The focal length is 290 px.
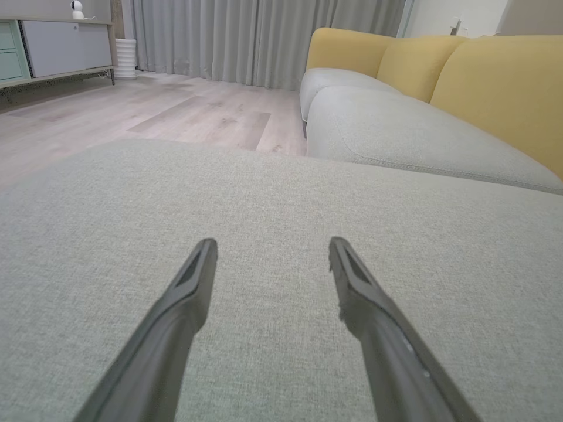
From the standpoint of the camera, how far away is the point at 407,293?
0.688 ft

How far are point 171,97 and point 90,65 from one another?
64.5cm

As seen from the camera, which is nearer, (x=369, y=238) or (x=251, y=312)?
(x=251, y=312)

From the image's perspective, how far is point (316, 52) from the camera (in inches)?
104.22

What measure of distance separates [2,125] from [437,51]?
231.1 cm

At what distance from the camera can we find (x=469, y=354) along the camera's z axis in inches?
6.95

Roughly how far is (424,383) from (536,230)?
35.7cm

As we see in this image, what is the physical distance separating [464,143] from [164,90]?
261.8cm

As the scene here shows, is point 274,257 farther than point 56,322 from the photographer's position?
Yes

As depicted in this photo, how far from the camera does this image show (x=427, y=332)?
18.5 centimetres

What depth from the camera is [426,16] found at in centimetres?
253.2

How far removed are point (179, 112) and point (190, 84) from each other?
129.4 cm

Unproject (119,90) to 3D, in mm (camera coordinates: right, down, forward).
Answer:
(-1356, -1014, 2386)

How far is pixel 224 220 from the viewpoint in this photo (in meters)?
0.261

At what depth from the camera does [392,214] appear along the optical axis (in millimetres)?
303

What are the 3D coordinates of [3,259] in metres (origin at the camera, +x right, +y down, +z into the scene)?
(-0.204, 0.036, 0.195)

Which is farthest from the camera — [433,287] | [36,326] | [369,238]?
[369,238]

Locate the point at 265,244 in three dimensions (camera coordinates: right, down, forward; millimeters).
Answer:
(-13, 28, 238)

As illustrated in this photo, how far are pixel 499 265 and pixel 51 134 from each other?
1804 mm

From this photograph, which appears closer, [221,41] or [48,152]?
[48,152]

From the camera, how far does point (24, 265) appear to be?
0.192 meters

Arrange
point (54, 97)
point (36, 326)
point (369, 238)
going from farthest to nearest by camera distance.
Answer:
point (54, 97)
point (369, 238)
point (36, 326)

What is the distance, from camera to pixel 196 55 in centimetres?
341.2
